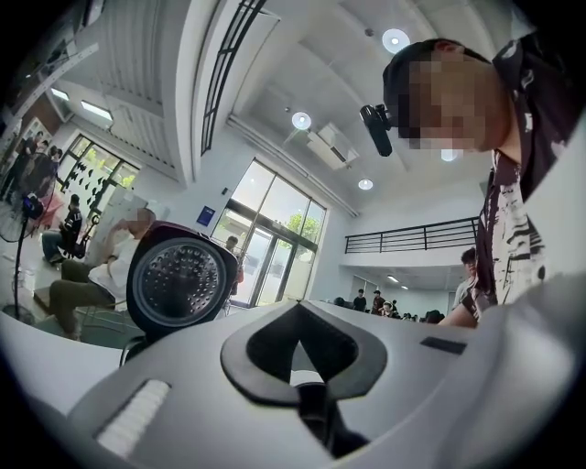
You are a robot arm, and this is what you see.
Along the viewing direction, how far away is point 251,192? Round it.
13ft

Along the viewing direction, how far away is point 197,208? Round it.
10ft

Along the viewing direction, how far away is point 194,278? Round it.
1ft

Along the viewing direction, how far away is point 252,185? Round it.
13ft

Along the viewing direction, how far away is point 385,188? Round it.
17ft

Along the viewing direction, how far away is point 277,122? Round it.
13ft

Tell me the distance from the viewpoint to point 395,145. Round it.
12ft

